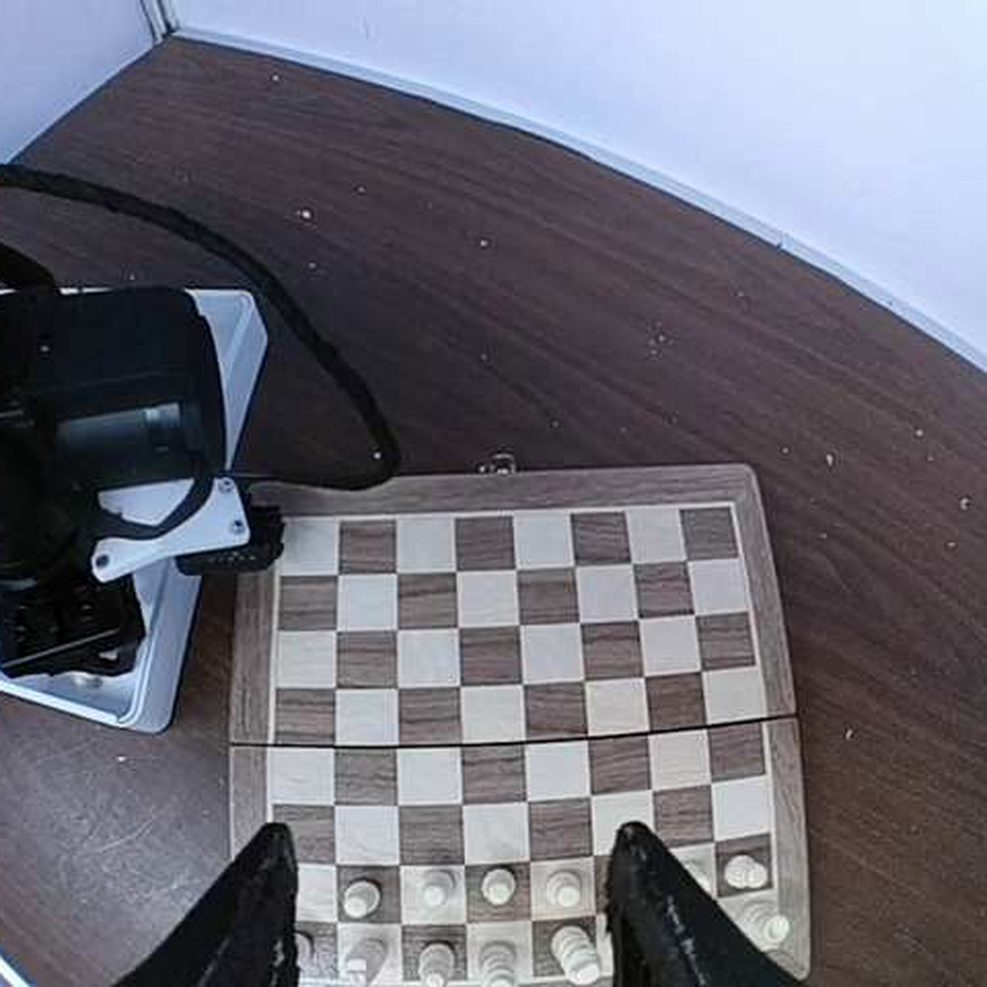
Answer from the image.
1. Checking alignment with the white pawn @ (570, 944): does the arm go left or right?
right
2. Give the two-axis move, ignoring depth, that centers the gripper on the cream-white pawn @ (439, 957). (Unit: inches)
left by 0.1 inches; down by 8.8 inches
3. in gripper-cam coordinates, is the white pawn @ (570, 944) an up move or a down move?
down
4. Please estimate how far the cream-white pawn @ (439, 957) lies ahead of the gripper tips along its pointing axis. (Unit: inches)
4.1 inches
5. How far does the hand need to go straight ahead to be even with the white pawn @ (570, 944), in inches?
3.8 inches
